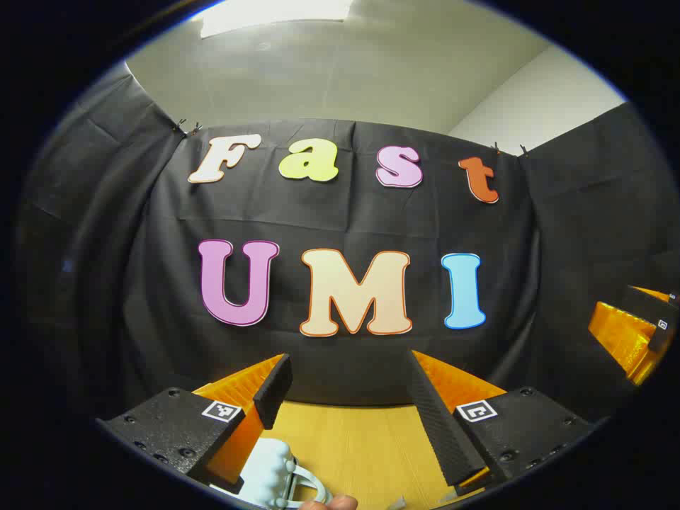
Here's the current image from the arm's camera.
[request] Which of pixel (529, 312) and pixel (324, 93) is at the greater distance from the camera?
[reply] pixel (324, 93)
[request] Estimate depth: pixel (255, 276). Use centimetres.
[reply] 61.5 centimeters
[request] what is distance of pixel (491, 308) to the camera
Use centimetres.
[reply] 61.1 centimeters
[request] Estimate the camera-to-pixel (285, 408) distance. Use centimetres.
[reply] 57.7 centimeters
